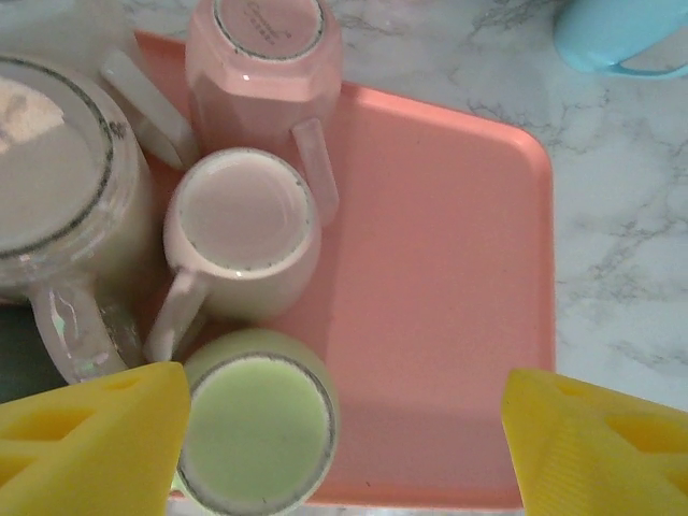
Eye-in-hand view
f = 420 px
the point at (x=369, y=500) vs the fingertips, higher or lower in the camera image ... lower
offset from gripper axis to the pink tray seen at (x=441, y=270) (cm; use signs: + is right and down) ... (6.4, 8.0)
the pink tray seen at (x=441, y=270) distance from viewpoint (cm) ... 29.3
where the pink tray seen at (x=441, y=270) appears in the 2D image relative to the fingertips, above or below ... above
